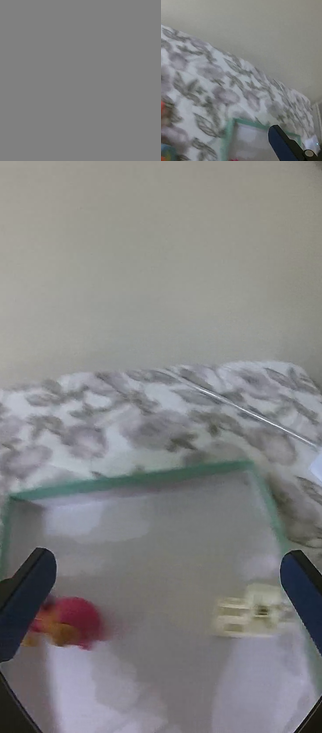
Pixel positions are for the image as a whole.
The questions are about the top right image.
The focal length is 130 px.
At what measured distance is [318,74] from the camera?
457 millimetres

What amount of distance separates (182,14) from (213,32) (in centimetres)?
11.1

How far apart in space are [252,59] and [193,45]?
198 mm

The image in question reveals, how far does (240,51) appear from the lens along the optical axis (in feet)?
1.35

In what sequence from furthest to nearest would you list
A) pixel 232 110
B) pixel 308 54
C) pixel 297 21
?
pixel 308 54 > pixel 297 21 > pixel 232 110

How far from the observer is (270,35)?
374 mm

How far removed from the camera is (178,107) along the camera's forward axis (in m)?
0.22

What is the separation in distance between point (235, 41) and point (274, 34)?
126 millimetres

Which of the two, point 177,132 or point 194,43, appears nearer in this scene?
point 177,132

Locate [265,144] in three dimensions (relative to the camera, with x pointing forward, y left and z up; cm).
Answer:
(27.5, -6.1, -14.6)

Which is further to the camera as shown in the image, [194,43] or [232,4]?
[194,43]

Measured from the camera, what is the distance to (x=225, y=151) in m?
0.20

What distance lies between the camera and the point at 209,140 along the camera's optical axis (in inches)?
8.54

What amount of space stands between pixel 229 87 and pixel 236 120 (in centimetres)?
9.6

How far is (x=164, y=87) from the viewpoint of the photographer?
8.82 inches

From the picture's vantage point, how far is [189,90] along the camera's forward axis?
25.2 cm

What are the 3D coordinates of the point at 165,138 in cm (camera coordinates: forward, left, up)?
(17.4, 12.5, -9.8)

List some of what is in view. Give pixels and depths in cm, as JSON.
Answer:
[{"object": "floral bedspread", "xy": [171, 62], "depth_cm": 26.8}]
